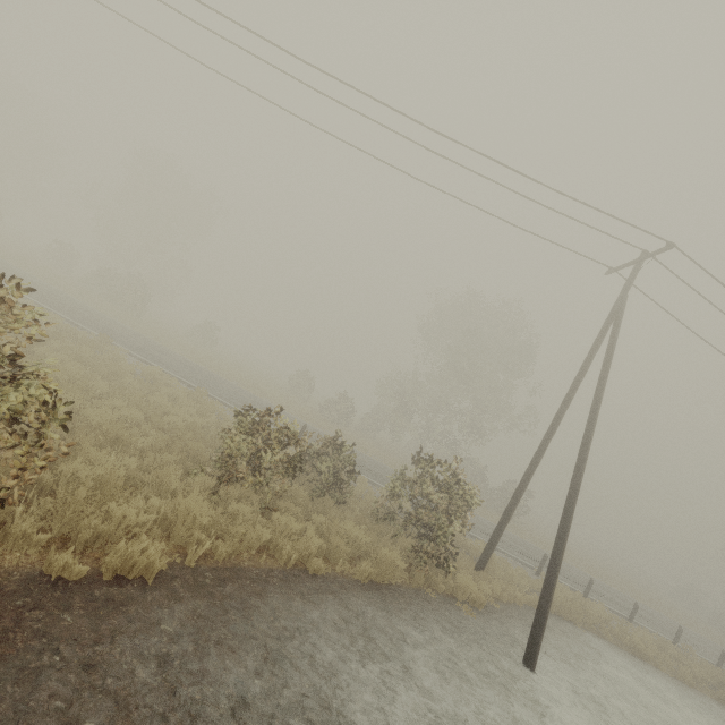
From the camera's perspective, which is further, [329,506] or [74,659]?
[329,506]

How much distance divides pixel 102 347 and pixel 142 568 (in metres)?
12.2

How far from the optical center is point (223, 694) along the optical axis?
3941 mm

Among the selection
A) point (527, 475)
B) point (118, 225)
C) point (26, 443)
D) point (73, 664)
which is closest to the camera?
point (73, 664)

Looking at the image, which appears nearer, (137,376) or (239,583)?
(239,583)

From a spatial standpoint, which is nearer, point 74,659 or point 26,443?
point 74,659

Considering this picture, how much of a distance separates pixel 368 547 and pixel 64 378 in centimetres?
844

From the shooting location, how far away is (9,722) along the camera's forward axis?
282 cm

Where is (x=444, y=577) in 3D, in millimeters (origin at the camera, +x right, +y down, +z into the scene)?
(2246, 5871, 9914)

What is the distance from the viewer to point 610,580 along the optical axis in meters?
27.9

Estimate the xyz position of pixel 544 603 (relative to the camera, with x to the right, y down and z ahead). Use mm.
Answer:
(4334, 5738, 8641)

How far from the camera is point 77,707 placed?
3141 mm

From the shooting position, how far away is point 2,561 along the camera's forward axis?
4.00 meters

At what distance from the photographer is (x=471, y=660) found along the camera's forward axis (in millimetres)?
7277

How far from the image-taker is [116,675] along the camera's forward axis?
139 inches

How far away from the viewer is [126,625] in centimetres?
407

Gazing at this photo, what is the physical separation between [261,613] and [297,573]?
153 centimetres

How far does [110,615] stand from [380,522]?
7.98 meters

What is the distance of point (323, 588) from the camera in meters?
6.86

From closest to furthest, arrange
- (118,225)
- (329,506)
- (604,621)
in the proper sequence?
(329,506) < (604,621) < (118,225)
